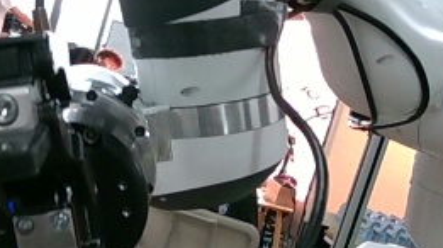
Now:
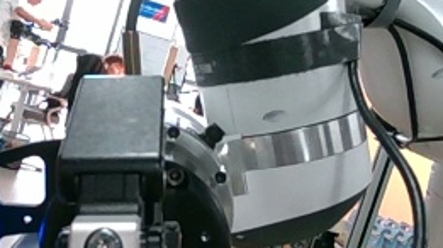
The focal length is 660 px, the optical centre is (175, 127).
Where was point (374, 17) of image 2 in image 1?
moved
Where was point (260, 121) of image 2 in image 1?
moved
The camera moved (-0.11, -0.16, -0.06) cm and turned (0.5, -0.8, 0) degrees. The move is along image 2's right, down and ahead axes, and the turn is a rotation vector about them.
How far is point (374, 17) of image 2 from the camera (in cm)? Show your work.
Match in image 1: it moved, so can't triangulate
Estimated depth ≈ 55.8 cm
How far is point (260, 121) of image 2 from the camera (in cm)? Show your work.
Match in image 1: it moved, so can't triangulate
Estimated depth ≈ 36.6 cm
